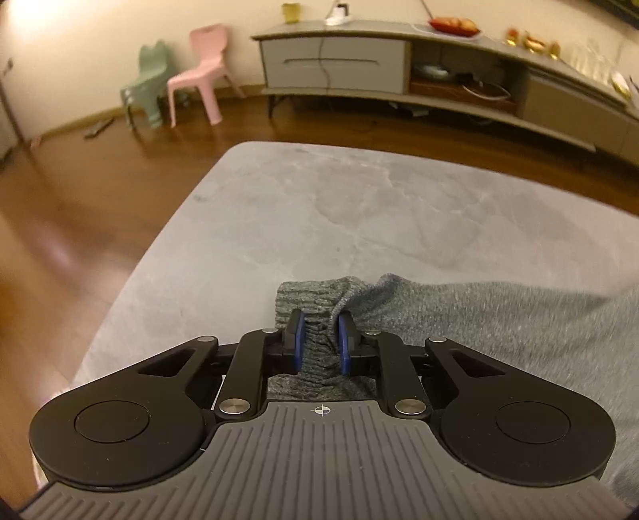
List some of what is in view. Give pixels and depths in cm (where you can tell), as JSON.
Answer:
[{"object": "grey tabletop", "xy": [360, 208], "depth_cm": 24.7}, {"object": "grey knitted sweater", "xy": [499, 320]}, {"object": "ribbed cuff", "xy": [308, 304]}]

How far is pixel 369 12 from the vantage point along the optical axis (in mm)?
1096

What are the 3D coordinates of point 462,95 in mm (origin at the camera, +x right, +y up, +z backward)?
(552, 648, -1005)

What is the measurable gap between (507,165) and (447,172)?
1.037m

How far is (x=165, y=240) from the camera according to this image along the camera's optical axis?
24.3 centimetres

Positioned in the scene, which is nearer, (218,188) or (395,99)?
(218,188)

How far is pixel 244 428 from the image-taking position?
0.056 m

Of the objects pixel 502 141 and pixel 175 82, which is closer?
pixel 502 141

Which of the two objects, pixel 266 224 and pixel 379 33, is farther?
pixel 379 33

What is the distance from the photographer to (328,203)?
253 millimetres

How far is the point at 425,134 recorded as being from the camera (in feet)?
3.906

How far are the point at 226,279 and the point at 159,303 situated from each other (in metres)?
0.058

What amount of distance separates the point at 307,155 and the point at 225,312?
18.8 centimetres

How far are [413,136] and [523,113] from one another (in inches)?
19.56

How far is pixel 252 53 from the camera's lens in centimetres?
145.1

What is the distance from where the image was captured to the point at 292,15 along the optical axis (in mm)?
1195

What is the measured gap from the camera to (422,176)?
0.878 ft

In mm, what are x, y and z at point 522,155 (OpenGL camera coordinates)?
(873, 439, -1073)
